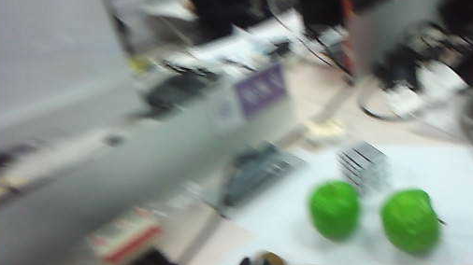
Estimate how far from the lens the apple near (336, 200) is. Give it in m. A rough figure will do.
About 0.59 metres.
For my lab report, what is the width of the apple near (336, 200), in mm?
About 68 millimetres.
